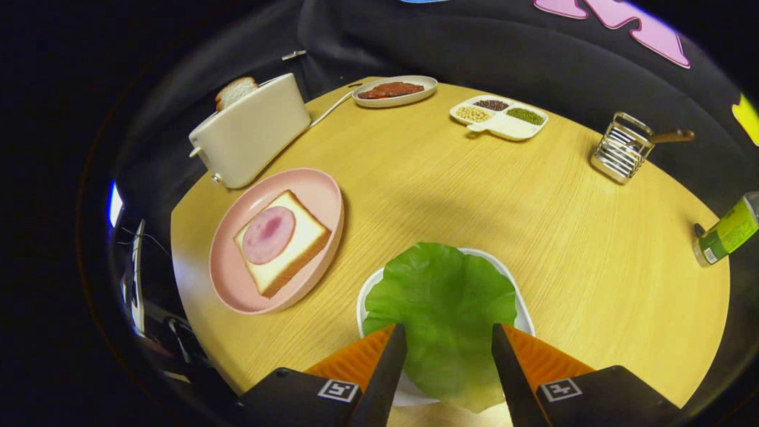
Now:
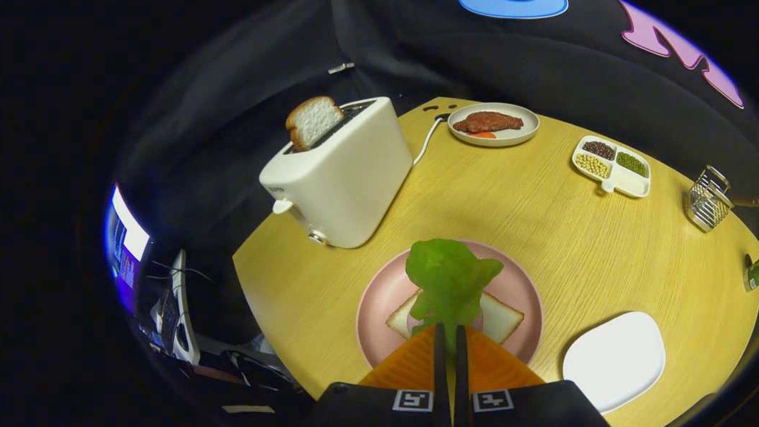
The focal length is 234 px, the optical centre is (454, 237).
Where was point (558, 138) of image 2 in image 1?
[454, 99]
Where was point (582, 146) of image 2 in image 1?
[472, 102]
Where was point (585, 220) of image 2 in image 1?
[439, 158]
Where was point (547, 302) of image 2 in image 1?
[363, 228]
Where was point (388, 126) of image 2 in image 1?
[287, 94]
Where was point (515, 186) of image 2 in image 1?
[382, 134]
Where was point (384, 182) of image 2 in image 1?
[273, 137]
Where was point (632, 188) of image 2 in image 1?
[513, 131]
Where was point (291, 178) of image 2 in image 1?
[200, 130]
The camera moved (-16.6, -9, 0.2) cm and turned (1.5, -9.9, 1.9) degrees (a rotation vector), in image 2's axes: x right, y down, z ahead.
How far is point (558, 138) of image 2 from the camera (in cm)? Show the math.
Match in image 1: (454, 99)
Lens distortion: too large to triangulate
Estimated depth ≈ 43.4 cm
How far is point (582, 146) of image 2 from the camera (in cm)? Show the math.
Match in image 1: (472, 102)
Lens distortion: too large to triangulate
Estimated depth ≈ 38.8 cm
